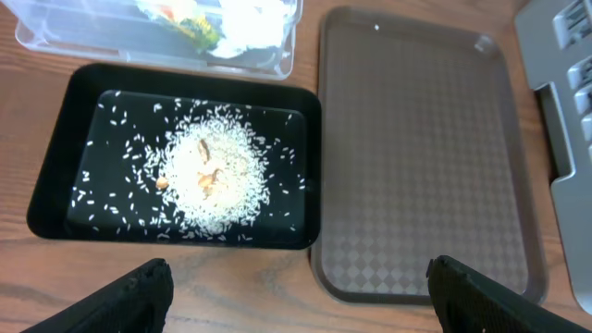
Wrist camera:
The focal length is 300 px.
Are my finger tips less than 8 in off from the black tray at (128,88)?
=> No.
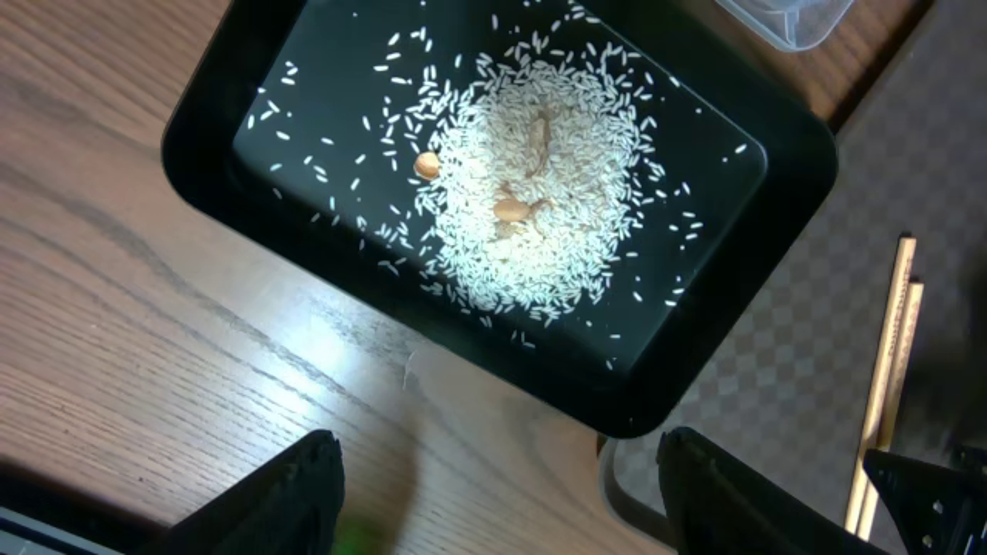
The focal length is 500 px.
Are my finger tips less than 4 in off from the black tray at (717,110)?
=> No.
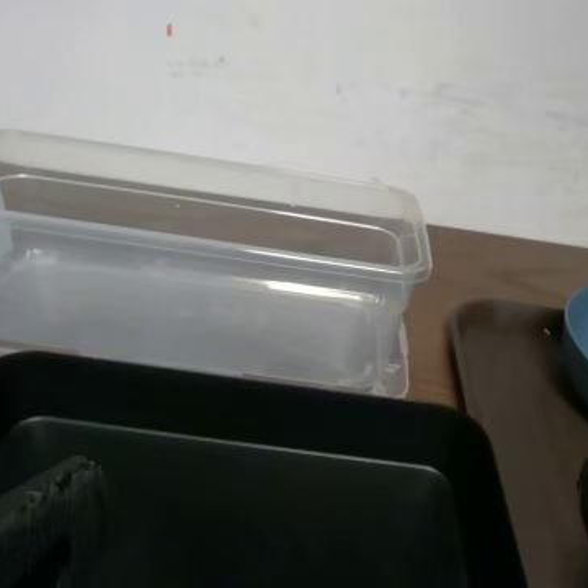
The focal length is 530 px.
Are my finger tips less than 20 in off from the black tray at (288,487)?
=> Yes.
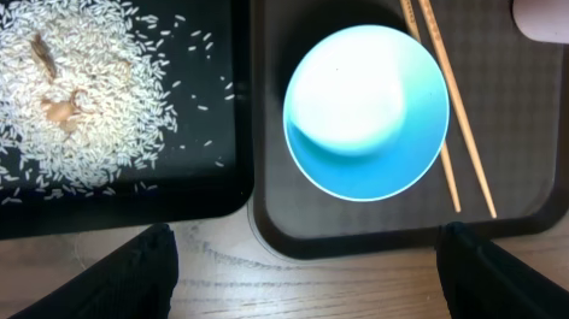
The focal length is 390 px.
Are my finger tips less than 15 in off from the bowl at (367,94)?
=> Yes.
